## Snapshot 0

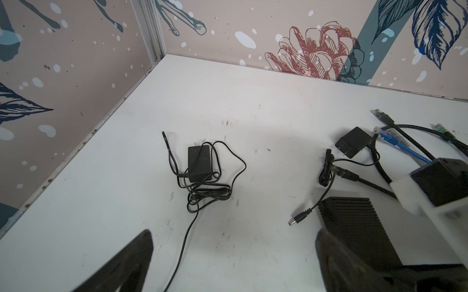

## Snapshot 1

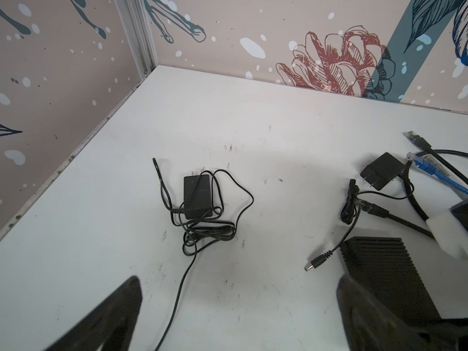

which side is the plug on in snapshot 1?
Right.
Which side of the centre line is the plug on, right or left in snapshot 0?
Right.
